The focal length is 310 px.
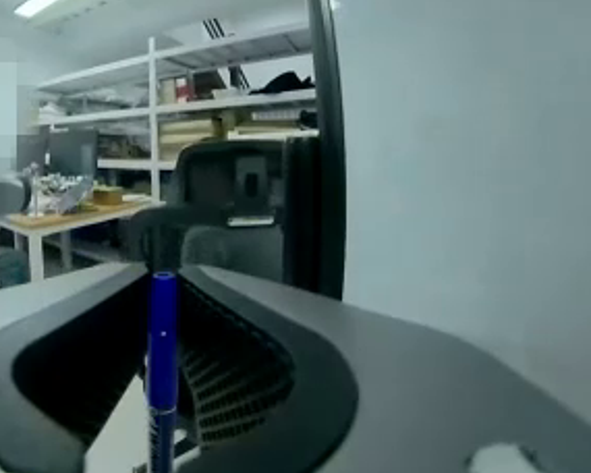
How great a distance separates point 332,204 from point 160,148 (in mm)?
2090

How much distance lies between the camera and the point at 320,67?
156mm

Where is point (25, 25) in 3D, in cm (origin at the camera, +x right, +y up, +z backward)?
(-273.1, 206.9, -190.3)

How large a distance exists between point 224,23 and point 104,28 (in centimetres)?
218.7

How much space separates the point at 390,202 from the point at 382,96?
0.135ft

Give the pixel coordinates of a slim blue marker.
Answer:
[162, 397]

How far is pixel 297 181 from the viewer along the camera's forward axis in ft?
0.586

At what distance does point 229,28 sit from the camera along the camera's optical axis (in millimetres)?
4164

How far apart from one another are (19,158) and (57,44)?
63.89 inches

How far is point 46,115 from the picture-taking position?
2276 millimetres

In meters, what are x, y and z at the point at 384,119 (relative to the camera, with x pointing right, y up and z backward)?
(0.037, 0.043, -0.125)

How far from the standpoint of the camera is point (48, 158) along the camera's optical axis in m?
1.922

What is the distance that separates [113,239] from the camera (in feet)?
8.540

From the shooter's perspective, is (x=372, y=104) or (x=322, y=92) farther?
(x=322, y=92)

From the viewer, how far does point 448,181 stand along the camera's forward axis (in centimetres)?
10.6

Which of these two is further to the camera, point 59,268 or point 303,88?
point 59,268

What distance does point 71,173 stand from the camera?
5.800ft

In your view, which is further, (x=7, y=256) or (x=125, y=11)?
(x=125, y=11)
